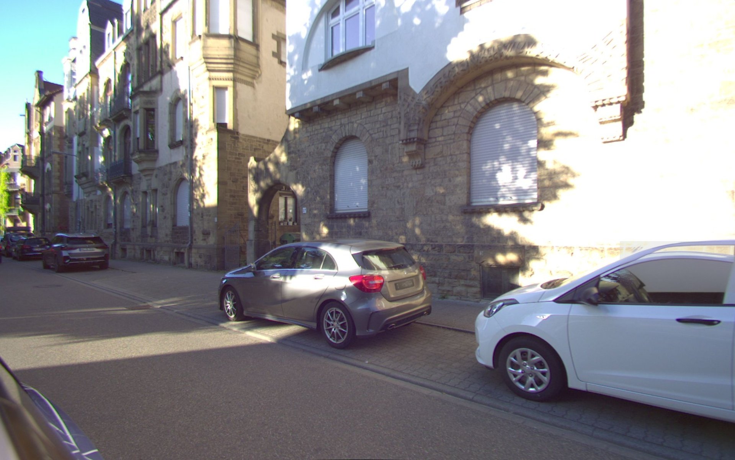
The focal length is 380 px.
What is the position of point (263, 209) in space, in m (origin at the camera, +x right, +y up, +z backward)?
(-3.39, 0.65, -13.25)

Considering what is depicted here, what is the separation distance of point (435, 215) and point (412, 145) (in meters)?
1.56

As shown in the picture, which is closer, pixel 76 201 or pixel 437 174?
pixel 437 174

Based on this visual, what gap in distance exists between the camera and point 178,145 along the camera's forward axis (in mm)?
17061

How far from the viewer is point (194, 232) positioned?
52.7 feet

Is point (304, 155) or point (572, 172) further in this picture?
point (304, 155)

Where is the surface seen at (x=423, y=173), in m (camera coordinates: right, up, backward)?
(1.40, 1.21, -8.62)

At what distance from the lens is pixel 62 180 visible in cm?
3064

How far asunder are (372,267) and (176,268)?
13823mm

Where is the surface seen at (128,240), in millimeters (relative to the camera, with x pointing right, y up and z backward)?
(-13154, -676, -21491)

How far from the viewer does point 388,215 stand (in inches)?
366

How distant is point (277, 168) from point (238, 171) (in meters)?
4.16

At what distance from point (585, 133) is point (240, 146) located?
506 inches

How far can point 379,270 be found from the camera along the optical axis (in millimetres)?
5073

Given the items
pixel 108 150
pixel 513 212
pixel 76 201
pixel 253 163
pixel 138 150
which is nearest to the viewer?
pixel 513 212

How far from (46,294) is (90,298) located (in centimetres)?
163

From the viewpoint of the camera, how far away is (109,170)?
22.4 m

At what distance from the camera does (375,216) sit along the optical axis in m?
9.56

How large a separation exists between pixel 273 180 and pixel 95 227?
20987 millimetres

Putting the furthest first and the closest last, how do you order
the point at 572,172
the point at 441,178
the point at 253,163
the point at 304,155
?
the point at 253,163
the point at 304,155
the point at 441,178
the point at 572,172

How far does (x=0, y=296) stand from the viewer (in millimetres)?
9649

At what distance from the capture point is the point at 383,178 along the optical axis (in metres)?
9.37

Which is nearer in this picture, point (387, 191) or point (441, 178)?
point (441, 178)
